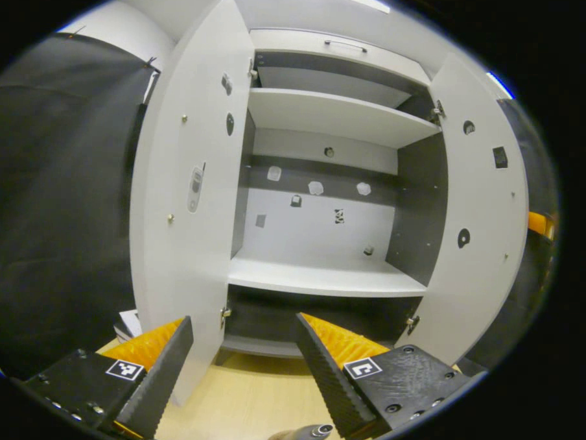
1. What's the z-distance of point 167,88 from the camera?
3.9 in
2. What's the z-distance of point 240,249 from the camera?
23.3 in
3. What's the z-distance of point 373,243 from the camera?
25.6 in
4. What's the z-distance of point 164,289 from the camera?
5.3 in
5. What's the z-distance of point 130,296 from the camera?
28.0 in
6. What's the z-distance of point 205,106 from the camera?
6.6 in
